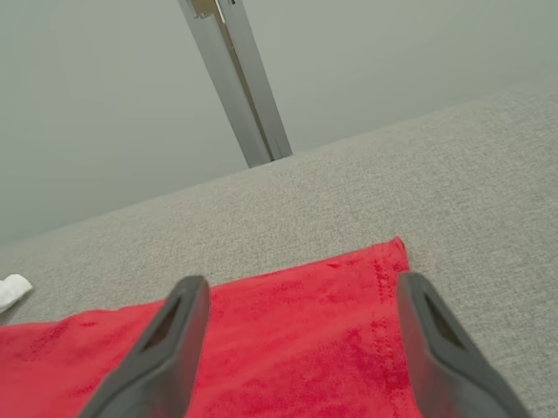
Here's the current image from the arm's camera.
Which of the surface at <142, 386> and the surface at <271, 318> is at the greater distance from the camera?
Depth comparison of the surface at <142, 386> and the surface at <271, 318>: the farther is the surface at <271, 318>.

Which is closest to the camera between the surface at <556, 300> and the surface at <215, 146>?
Checking the surface at <556, 300> against the surface at <215, 146>, the one with less depth is the surface at <556, 300>.

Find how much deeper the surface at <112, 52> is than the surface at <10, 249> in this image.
The range offset of the surface at <112, 52> beyond the surface at <10, 249> is 8.1 inches.

